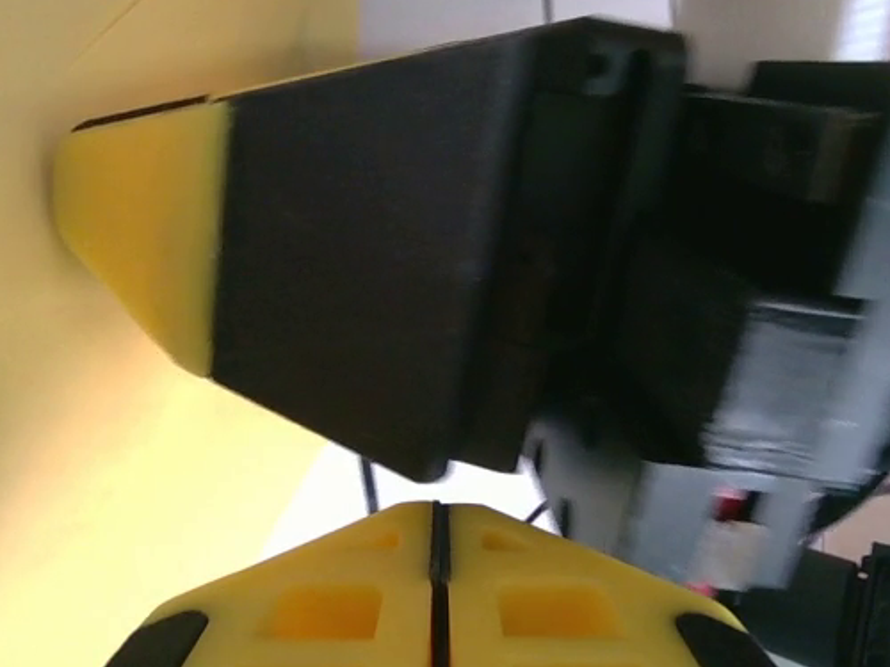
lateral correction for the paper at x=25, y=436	left
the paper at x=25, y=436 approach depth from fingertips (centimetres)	1.7
